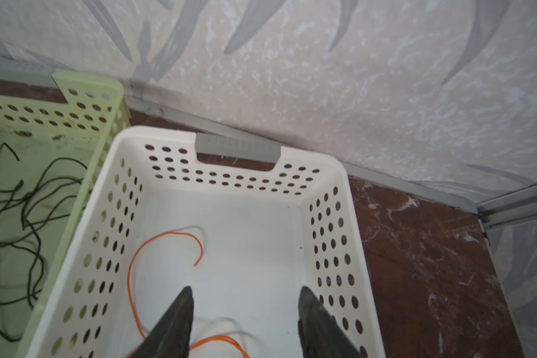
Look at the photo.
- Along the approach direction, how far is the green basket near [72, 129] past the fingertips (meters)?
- Approximately 0.171 meters.
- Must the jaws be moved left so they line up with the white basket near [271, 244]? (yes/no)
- No.
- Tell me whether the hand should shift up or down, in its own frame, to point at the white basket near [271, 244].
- The gripper should go down.
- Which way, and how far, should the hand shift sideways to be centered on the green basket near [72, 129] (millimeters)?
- About 203 millimeters to the left.
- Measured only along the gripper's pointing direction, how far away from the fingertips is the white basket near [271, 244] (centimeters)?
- It's 11.4 centimeters.
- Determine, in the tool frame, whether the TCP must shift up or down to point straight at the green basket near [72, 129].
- Shift up.
